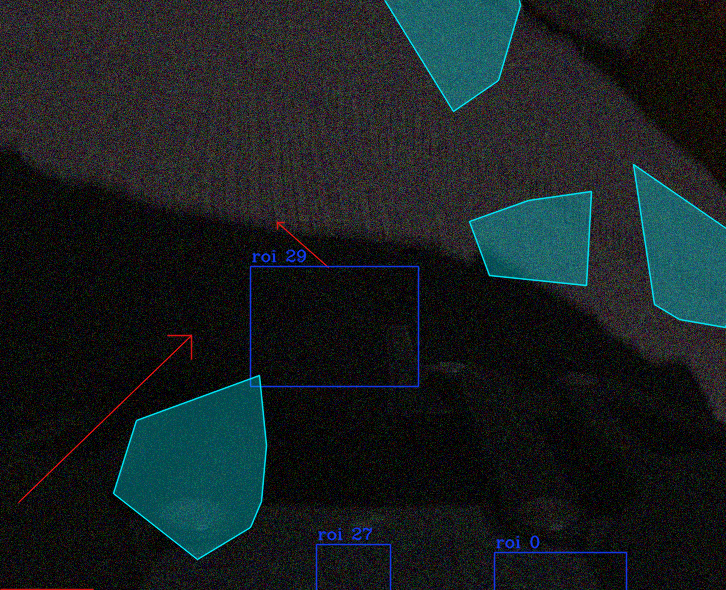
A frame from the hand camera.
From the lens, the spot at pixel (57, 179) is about 25.3 cm away.
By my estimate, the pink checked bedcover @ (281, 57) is 45.5 cm from the camera.
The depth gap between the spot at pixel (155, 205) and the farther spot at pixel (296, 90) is 14.9 cm.
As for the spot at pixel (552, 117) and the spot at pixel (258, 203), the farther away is the spot at pixel (552, 117).
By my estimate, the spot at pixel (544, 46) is 124.4 cm from the camera.
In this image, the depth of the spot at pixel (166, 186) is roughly 28.5 cm.
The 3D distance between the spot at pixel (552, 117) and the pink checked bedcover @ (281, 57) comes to 42.5 cm.
